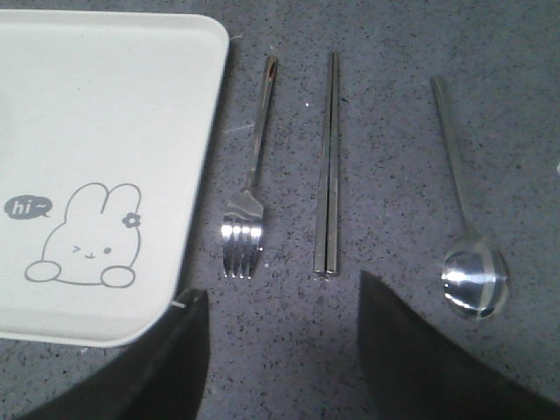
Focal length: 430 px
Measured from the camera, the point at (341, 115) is 12.3 inches away.
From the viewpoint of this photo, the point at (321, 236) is 10.4 inches away.
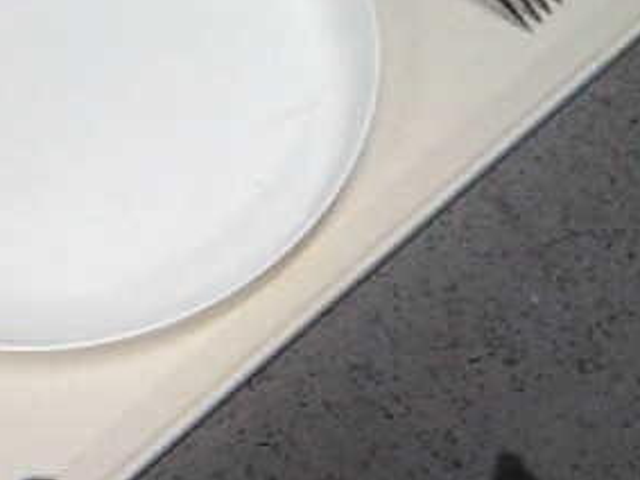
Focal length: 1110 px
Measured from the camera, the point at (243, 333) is 11.9 inches away.
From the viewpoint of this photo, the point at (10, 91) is 13.3 inches away.
